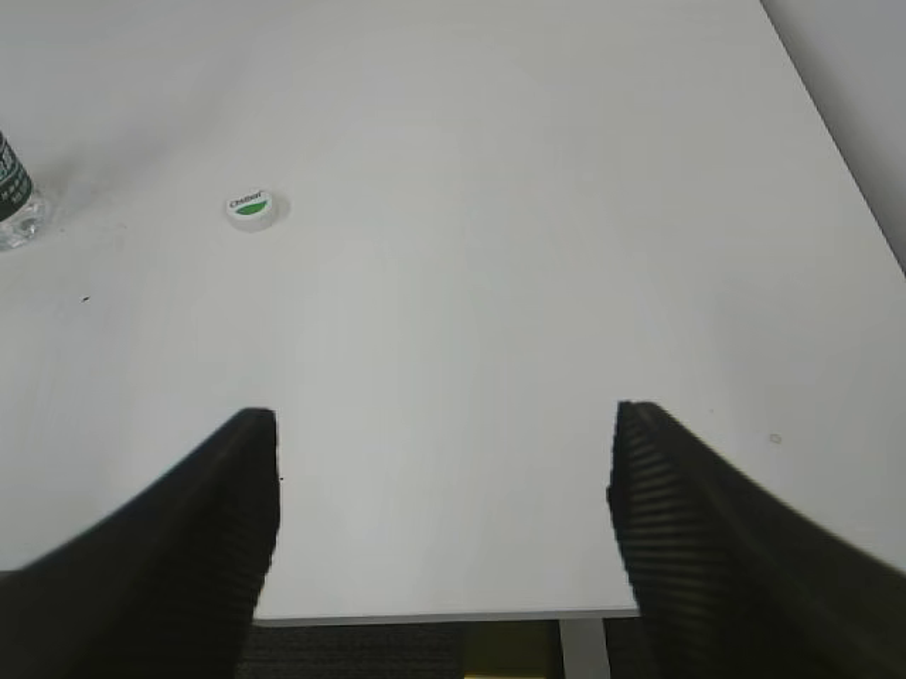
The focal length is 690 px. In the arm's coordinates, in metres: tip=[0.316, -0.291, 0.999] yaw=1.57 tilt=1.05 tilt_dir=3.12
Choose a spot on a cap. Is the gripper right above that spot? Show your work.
Cap: at (255, 210)
Where the gripper would land: (423, 677)
Gap right in the picture ≈ -0.110 m
Gap up in the picture ≈ 0.271 m
Picture right, in the arm's axes = (cos(yaw), sin(yaw)) = (cos(1.57), sin(1.57)) = (0.001, 1.000)
Picture up, in the arm's axes = (-sin(yaw), cos(yaw)) = (-1.000, 0.001)
Move = gap right * picture right + gap up * picture up = -0.110 * (0.001, 1.000) + 0.271 * (-1.000, 0.001) = (-0.271, -0.110) m
New position = tip + move = (0.316, -0.291) + (-0.271, -0.110) = (0.045, -0.401) m
Length of the move = sqrt((-0.271)^2 + (-0.110)^2) = 0.292 m
Lined up (within 0.02 m)? 0.292 >= 0.02, so no
